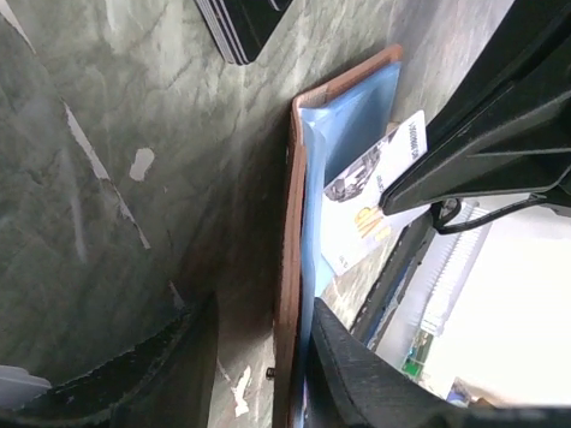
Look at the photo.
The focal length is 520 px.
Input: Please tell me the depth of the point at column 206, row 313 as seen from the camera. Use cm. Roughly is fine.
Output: 13 centimetres
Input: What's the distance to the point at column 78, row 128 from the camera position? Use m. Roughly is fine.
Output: 0.09 metres
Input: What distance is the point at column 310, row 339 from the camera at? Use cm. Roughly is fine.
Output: 11 centimetres
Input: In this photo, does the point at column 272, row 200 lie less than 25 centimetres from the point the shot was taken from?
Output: yes
